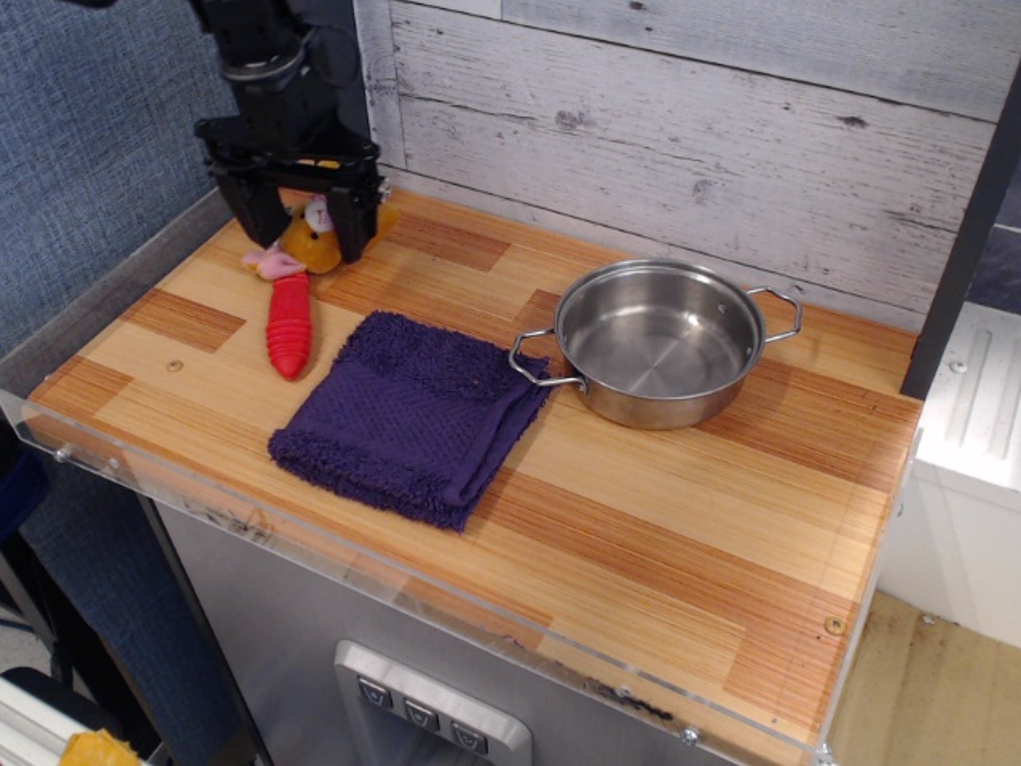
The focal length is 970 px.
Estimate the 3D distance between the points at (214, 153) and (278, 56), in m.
0.089
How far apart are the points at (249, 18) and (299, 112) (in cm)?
5.2
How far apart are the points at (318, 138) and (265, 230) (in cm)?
7.6
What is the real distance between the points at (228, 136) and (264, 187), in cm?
4.2
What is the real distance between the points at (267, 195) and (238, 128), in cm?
4.6
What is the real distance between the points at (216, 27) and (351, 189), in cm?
9.3
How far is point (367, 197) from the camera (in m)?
0.481
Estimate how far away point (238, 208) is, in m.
0.507
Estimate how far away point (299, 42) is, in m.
0.447
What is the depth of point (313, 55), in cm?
45.9
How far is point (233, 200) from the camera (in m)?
0.503
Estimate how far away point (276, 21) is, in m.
0.422
